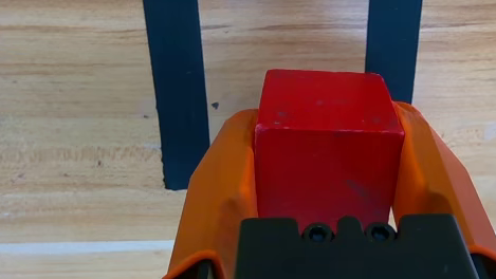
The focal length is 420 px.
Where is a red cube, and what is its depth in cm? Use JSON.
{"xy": [330, 134], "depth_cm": 11.5}
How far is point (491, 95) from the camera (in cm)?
16.7
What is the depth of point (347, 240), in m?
0.077
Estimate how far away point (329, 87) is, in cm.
13.4
